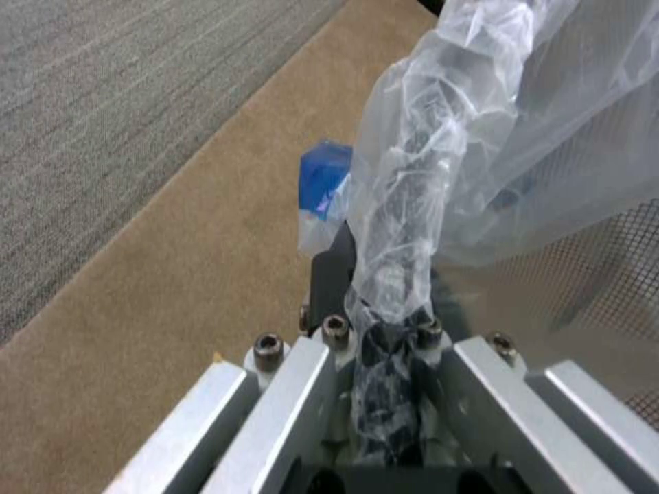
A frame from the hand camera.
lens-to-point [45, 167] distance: 50.5cm
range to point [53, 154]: 51.9cm
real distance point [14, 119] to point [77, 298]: 27.2cm
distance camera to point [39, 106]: 54.6cm
